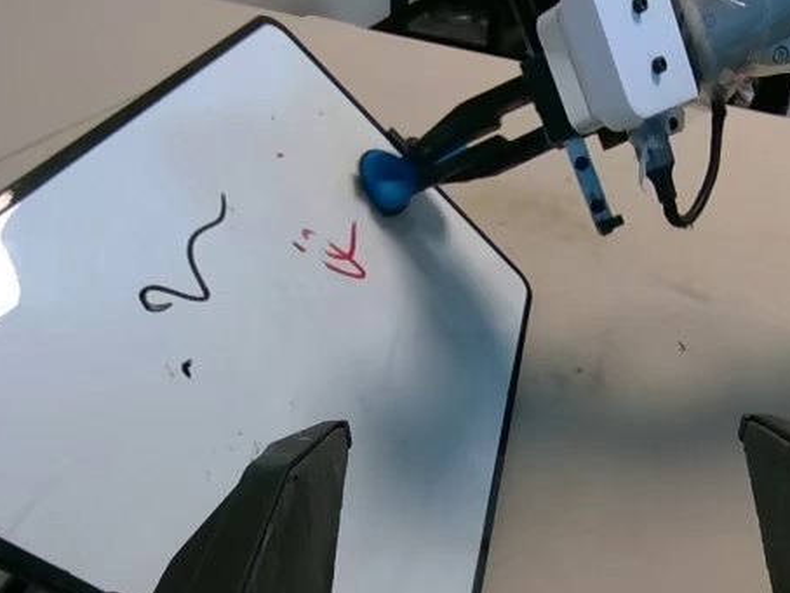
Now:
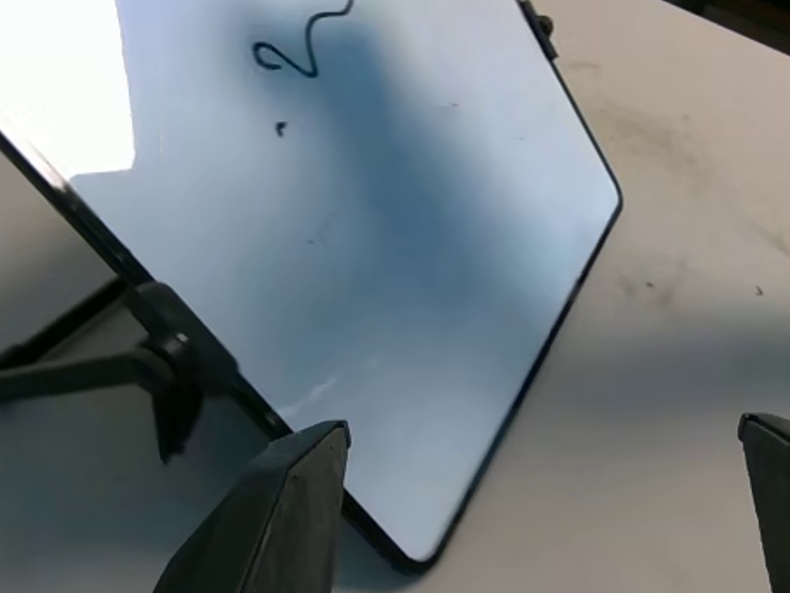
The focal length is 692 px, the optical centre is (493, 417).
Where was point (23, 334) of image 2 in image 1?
out of view
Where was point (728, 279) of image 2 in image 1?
[650, 342]
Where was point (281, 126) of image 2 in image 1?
[186, 365]
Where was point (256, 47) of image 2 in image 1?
[143, 294]
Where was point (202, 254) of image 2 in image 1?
[142, 537]
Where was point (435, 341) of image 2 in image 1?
[393, 516]
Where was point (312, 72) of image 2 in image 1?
[203, 294]
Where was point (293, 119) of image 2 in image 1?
[195, 352]
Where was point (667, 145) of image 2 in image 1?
[556, 215]
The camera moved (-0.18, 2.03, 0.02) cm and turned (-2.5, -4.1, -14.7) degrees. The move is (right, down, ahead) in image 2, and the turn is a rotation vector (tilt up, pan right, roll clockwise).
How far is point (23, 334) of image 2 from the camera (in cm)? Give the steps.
In image 1: out of view, so can't triangulate
Estimated depth: about 11.7 cm
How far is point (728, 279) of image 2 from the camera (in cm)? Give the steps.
In image 1: (650, 342)
Lens distortion: small
Corrected for the turn = (650, 342) rotated by (2.5, 4.1, 14.7) degrees = (722, 360)
Parallax in y = 360 - 279 = 81 px
Pixels from centre = 360 - 417 = -57 px
Depth = (focal length * move down - pixels from centre * move ahead) / parallax = (692 * 2.03 - (-57) * 0.02) / 81 = (1404.76 - (-1.14)) / 81 = 1405.9 / 81 = 17.4 cm
